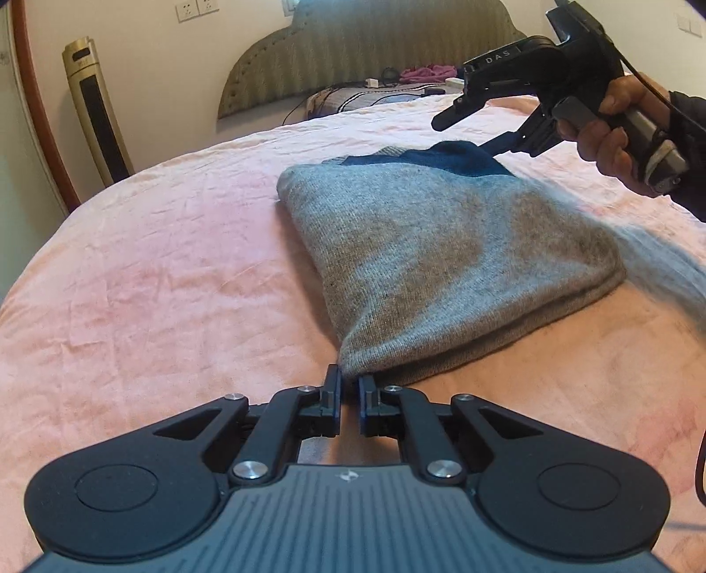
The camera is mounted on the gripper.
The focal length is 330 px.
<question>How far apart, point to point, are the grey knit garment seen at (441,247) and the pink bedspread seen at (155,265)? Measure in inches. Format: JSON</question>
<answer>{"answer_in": 10.3}</answer>
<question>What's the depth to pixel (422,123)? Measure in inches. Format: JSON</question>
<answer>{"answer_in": 20.7}</answer>
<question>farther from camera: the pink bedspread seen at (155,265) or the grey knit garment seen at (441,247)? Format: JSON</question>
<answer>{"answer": "pink bedspread"}</answer>
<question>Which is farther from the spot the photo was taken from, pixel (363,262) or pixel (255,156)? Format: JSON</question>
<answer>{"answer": "pixel (255,156)"}</answer>
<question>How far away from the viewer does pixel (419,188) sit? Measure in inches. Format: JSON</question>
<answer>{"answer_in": 8.7}</answer>
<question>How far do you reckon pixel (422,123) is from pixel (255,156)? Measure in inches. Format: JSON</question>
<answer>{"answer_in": 11.7}</answer>
